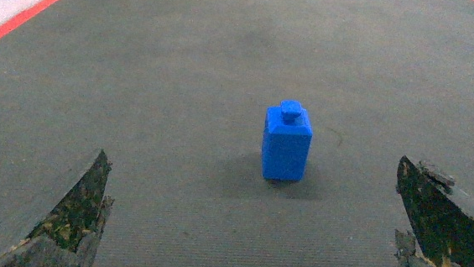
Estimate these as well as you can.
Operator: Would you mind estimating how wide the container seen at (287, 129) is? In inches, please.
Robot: Around 1.9 in, I'd say.
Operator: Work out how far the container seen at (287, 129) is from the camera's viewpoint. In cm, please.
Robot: About 35.4 cm.
